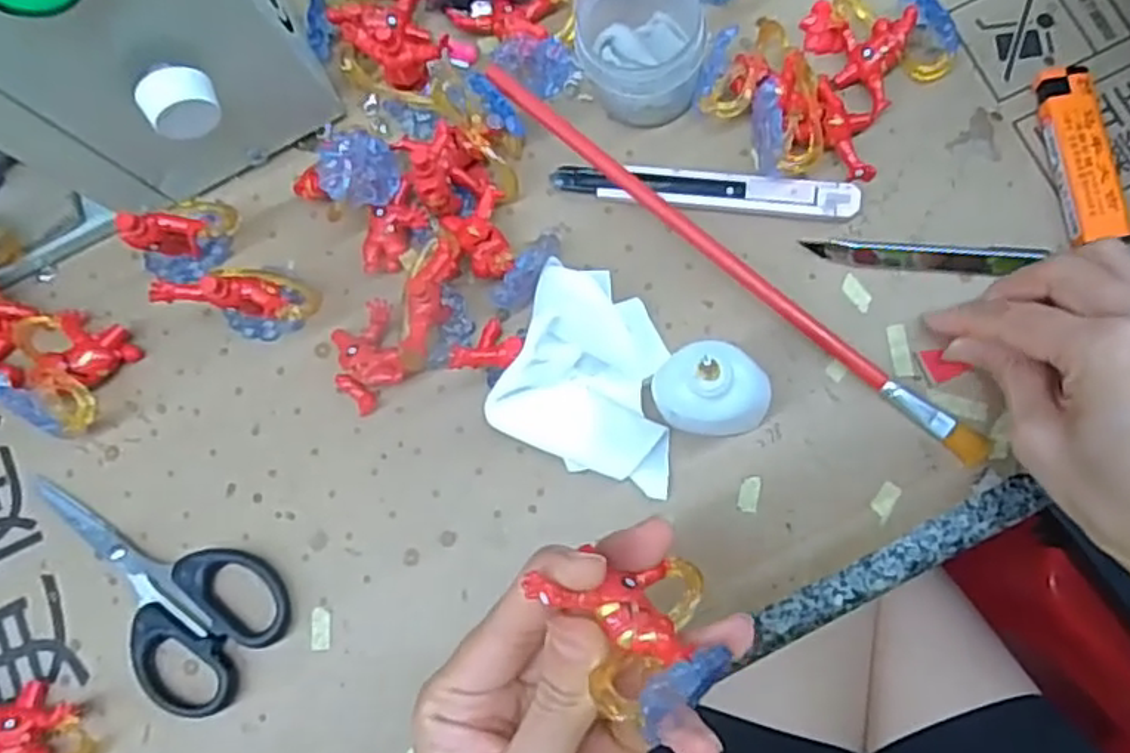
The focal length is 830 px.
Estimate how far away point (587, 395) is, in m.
0.309
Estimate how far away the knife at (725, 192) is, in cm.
36.3
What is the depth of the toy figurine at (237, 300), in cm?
34.4
